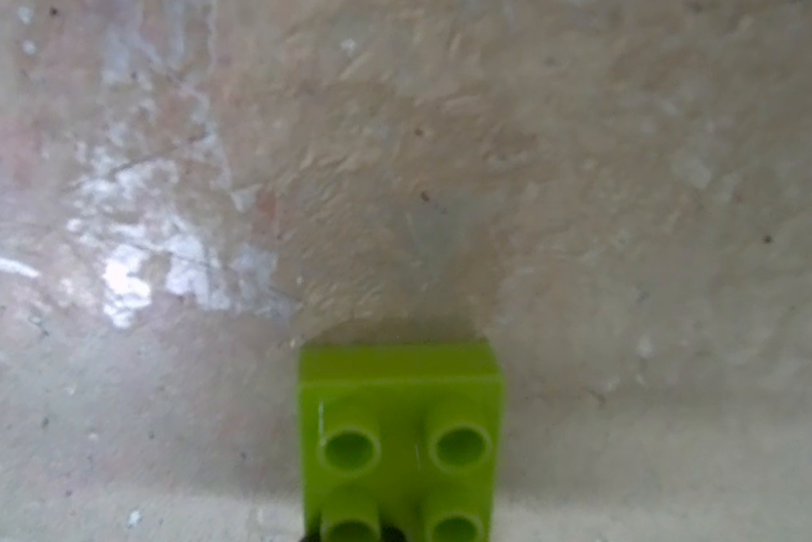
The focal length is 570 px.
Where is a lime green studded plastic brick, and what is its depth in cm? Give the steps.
Pixel: (400, 410)
Endpoints: (305, 520), (490, 515)
Span in the image = √((490 − 305)² + (520 − 515)²) = 185 px
Physical span ≈ 3.0 cm
Distance = focal length × physical span ÷ span in the image = 570 × 3.0 ÷ 185 = 9.2 cm
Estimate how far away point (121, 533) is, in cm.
10.6
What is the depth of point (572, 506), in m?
0.106
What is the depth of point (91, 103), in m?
0.077
